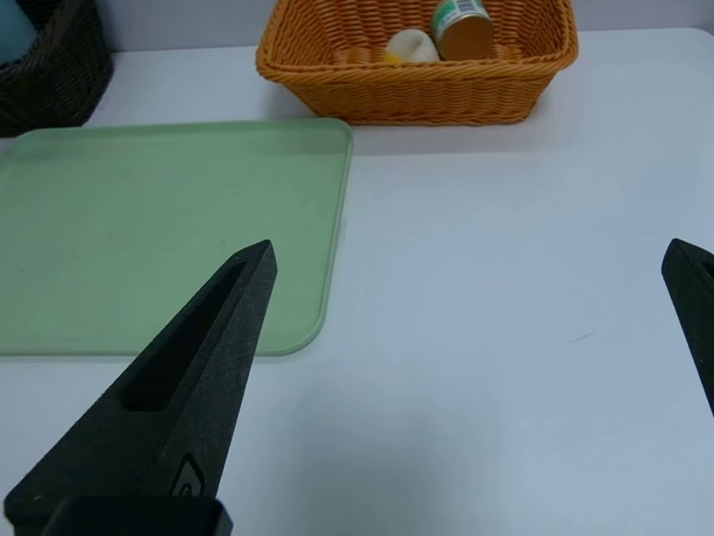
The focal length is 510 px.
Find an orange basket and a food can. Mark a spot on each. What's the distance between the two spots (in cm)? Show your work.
Orange basket: at (330, 29), depth ≈ 58.3 cm
Food can: at (463, 23), depth ≈ 51.1 cm
Difference in the image plane ≈ 15.0 cm
Depth difference = 58.3 − 51.1 = 7.2 cm
Straight-line distance = √(difference in the image plane² + depth difference²) = √(15.0² + 7.2²) = 16.6 cm
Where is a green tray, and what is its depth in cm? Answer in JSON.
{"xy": [108, 213], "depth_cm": 48.5}
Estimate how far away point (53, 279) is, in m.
0.444
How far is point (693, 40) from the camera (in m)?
0.581
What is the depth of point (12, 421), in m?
0.374
